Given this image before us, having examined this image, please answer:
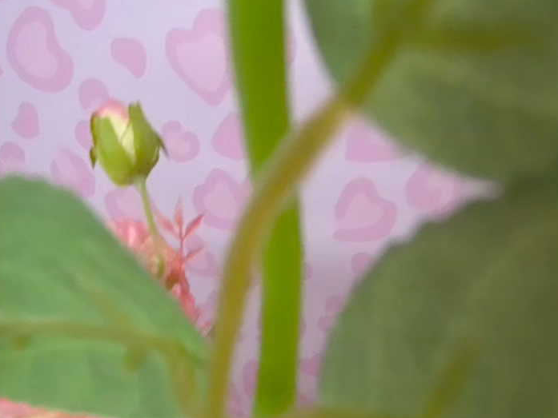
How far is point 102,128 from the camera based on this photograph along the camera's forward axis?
229 millimetres

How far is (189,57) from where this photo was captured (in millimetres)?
509

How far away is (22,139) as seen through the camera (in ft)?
1.891

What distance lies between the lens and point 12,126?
1.881 feet

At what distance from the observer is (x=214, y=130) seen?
0.527 meters

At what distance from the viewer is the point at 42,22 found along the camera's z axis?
527 mm

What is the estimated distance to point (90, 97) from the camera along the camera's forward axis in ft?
1.784

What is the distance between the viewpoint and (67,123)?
21.97 inches

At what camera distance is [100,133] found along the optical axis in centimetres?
22.8
